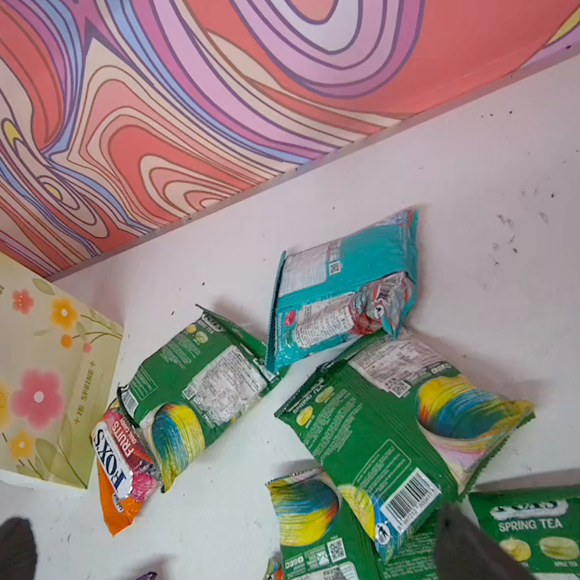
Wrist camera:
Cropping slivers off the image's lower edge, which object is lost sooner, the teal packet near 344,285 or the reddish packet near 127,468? the reddish packet
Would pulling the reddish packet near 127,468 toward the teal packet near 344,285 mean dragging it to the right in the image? yes
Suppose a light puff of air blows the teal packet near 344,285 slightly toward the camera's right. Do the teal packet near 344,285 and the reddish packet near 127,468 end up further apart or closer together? further apart
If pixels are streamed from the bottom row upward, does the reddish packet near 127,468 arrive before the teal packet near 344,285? yes
